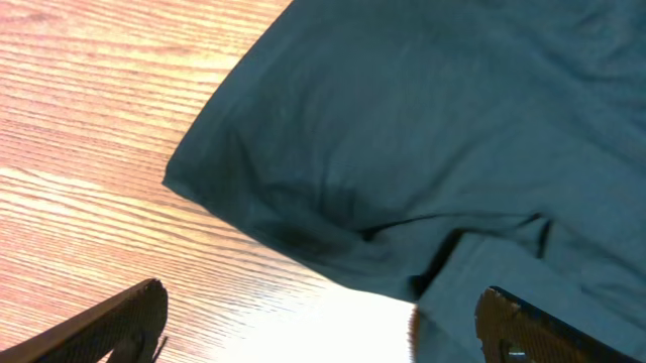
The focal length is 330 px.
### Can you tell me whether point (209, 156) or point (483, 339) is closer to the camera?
point (483, 339)

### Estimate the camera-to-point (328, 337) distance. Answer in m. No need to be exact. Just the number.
0.26

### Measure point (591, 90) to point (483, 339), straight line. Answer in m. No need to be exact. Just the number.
0.24

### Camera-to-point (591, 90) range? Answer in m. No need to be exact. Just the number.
0.24

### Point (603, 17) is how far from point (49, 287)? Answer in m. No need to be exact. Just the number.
0.47

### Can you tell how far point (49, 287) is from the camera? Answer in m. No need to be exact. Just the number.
0.26

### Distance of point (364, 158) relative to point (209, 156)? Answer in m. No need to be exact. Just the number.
0.12

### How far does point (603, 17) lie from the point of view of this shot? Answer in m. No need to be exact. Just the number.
0.23

